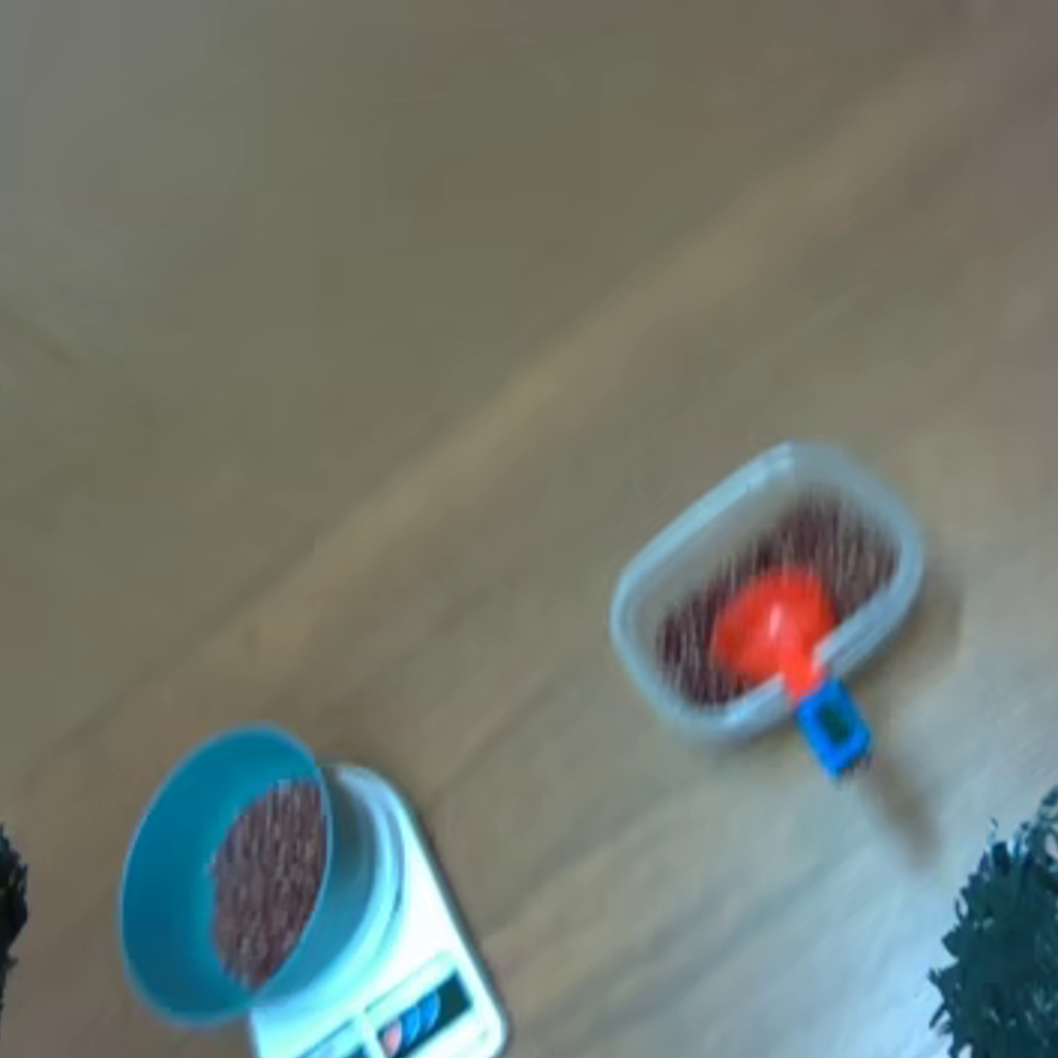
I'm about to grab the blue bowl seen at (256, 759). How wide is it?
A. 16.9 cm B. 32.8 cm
A
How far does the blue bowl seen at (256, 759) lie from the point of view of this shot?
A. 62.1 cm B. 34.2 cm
A
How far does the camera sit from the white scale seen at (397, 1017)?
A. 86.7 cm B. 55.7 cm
B
